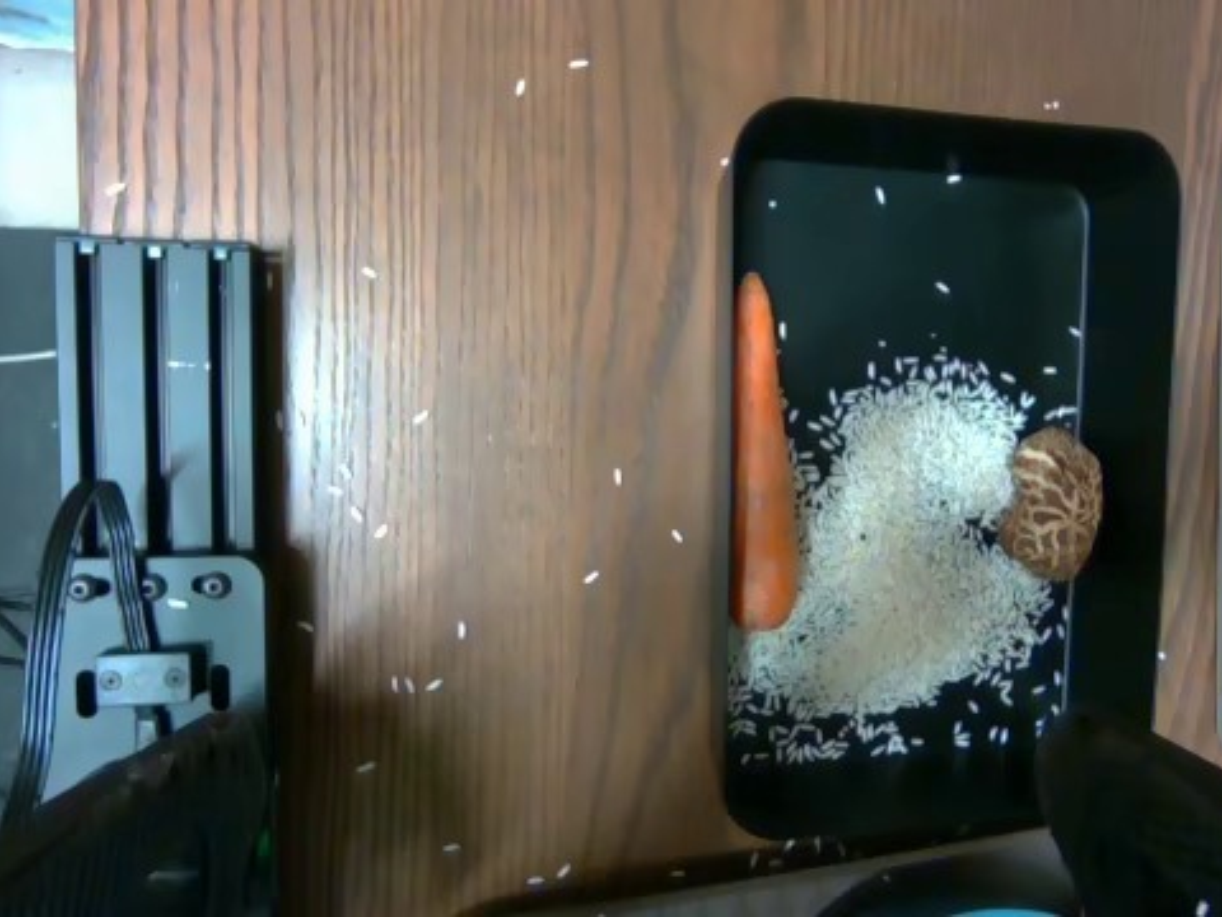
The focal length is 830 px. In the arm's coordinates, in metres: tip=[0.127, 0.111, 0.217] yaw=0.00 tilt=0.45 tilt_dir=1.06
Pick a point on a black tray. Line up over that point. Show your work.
Black tray: pixel (1045, 233)
Where the gripper would land: (513, 507)
Error right in the picture ≈ 0.225 m
Error up in the picture ≈ 0.116 m
Picture right, in the arm's axes = (cos(yaw), sin(yaw)) = (cos(0.00), sin(0.00)) = (1.000, 0.000)
Picture up, in the arm's axes = (-sin(yaw), cos(yaw)) = (0.000, 1.000)
Move = error right × picture right + error up × picture up = 0.225 × (1.000, 0.000) + 0.116 × (0.000, 1.000) = (0.225, 0.116) m
New position = tip + move = (0.127, 0.111) + (0.225, 0.116) = (0.352, 0.227) m
Distance to move = √(0.225² + 0.116²) = 0.253 m
Lined up before the move (within 0.02 m)? 0.253 ≥ 0.02, so no
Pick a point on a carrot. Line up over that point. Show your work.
Carrot: pixel (762, 475)
Where the gripper would land: (513, 507)
Error right in the picture ≈ 0.090 m
Error up in the picture ≈ 0.014 m
Picture right, in the arm's axes = (cos(yaw), sin(yaw)) = (cos(0.00), sin(0.00)) = (1.000, 0.000)
Picture up, in the arm's axes = (-sin(yaw), cos(yaw)) = (0.000, 1.000)
Move = error right × picture right + error up × picture up = 0.090 × (1.000, 0.000) + 0.014 × (0.000, 1.000) = (0.090, 0.014) m
New position = tip + move = (0.127, 0.111) + (0.090, 0.014) = (0.217, 0.125) m
Distance to move = √(0.090² + 0.014²) = 0.091 m
Lined up before the move (within 0.02 m)? 0.091 ≥ 0.02, so no
